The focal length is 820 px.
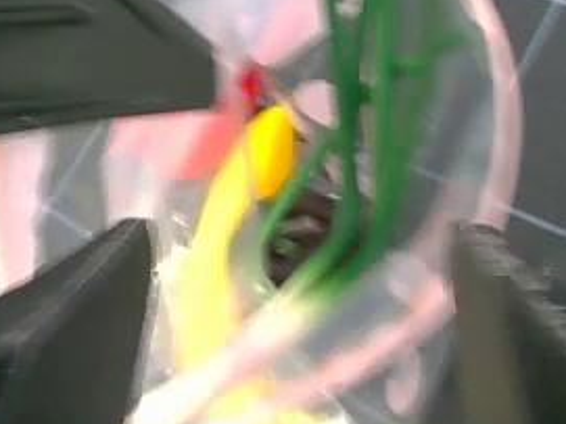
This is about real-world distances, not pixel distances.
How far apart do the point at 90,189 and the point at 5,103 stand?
294 mm

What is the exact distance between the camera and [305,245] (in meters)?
0.385

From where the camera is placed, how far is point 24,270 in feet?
0.637

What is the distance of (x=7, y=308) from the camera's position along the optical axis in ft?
0.332

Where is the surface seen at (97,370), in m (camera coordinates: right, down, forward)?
(-0.024, 0.021, 0.111)

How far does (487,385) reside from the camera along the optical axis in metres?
0.117

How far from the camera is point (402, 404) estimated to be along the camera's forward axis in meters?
0.358

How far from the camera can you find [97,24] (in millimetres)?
174

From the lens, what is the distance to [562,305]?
0.102 meters

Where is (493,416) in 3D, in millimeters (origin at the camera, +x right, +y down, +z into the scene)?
(29, 28, 113)

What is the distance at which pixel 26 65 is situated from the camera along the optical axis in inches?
6.75

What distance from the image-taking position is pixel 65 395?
0.322 ft

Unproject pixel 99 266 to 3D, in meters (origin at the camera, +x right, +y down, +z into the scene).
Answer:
(-0.026, 0.007, 0.116)
